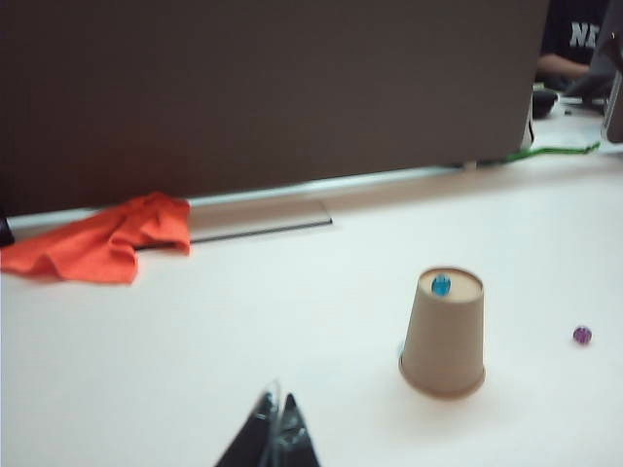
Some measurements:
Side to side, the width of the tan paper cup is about 65 mm.
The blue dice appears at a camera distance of 361 mm.
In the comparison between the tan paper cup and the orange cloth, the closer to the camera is the tan paper cup.
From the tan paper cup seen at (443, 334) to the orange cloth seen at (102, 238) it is 489 mm.
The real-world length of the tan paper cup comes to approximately 110 mm.
